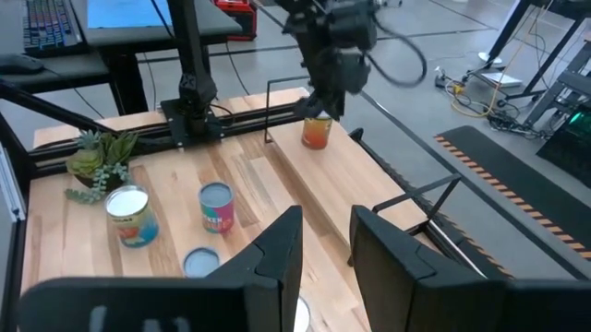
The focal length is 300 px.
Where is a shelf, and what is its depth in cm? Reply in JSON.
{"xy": [342, 184], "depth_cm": 68.0}
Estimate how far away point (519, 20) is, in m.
3.210
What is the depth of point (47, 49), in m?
0.875
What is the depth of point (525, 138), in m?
2.669
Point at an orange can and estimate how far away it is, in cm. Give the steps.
Pixel: (315, 132)
Opposite edges: (304, 126), (329, 134)
Size in the image = sqrt((329 - 304)**2 + (134 - 126)**2) = 26 px
Physical size ~ 6.4 cm
Distance = focal length * physical size / size in the image = 300 * 6.4 / 26 = 73.8 cm
